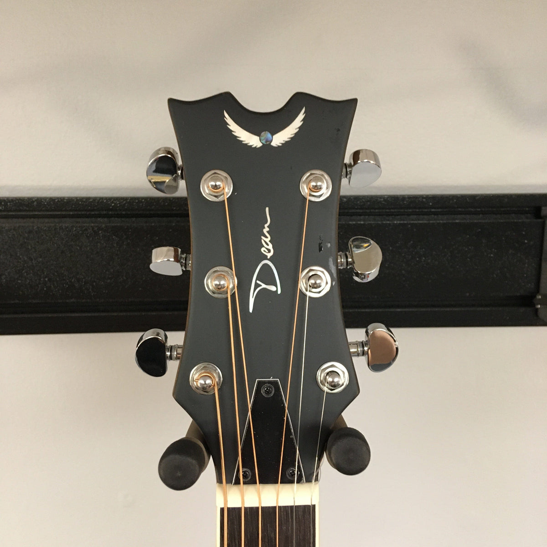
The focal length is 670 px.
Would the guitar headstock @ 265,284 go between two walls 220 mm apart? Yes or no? yes
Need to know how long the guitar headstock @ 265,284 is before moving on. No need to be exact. 158 mm
